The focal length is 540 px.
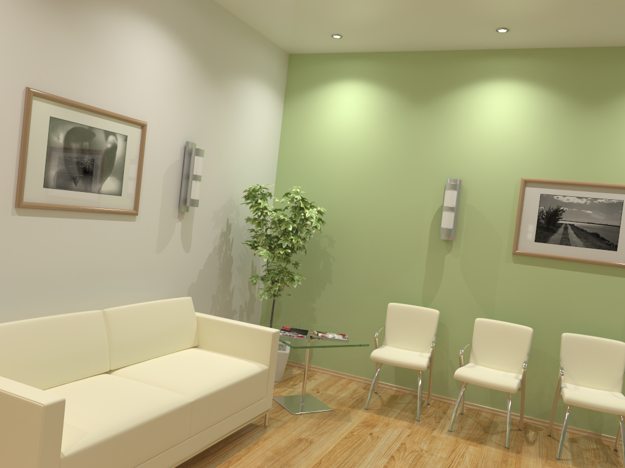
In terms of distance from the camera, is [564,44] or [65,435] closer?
[65,435]

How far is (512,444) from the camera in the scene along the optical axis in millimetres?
4285

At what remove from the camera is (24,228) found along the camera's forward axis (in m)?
3.20

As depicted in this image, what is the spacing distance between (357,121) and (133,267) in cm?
273

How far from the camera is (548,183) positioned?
480 centimetres

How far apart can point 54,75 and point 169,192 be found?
1321mm

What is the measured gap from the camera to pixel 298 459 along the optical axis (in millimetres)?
3601

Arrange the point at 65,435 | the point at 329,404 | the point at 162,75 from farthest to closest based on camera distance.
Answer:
the point at 329,404 > the point at 162,75 > the point at 65,435

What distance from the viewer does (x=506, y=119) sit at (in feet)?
16.3

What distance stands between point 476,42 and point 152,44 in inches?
111

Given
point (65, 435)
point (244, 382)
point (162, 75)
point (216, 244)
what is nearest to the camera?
point (65, 435)

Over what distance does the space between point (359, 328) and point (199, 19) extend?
325 centimetres

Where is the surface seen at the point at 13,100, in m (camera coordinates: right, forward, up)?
(-1.68, 3.05, 0.75)

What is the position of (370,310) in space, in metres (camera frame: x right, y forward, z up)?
(0.59, 5.47, -0.77)

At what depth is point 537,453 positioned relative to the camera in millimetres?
4158

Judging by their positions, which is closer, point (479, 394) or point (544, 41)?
point (544, 41)

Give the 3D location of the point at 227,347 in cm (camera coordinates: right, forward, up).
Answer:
(-65, 415, -87)

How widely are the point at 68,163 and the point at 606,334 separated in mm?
4422

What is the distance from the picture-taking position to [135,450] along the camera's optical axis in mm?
2734

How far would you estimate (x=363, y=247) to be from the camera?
18.1 feet

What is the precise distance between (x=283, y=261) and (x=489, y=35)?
2.73 m

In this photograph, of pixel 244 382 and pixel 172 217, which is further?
pixel 172 217

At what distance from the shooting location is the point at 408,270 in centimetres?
532
